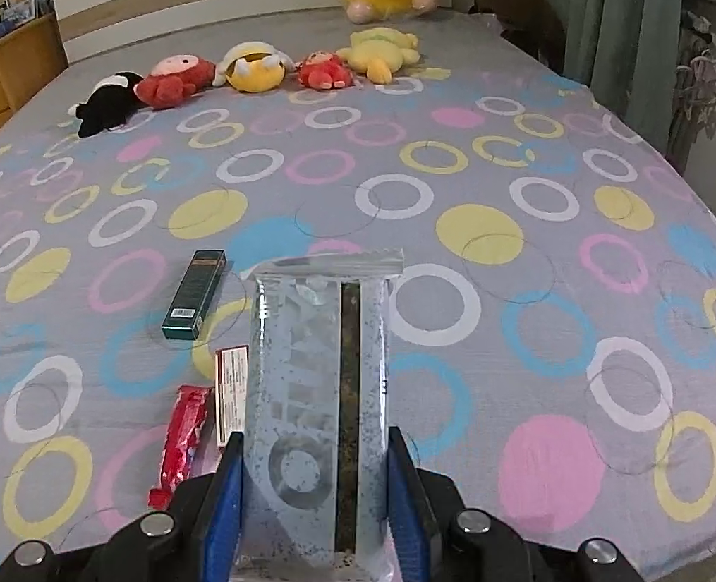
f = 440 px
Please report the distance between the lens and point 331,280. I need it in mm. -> Approx. 123 millimeters
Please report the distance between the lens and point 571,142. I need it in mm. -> Approx. 698 millimeters
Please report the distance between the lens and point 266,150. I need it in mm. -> Approx. 679 millimeters
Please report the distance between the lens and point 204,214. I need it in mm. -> Approx. 559 millimeters
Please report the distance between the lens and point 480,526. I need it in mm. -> Approx. 69 millimeters
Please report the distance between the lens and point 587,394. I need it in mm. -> Approx. 356 millimeters
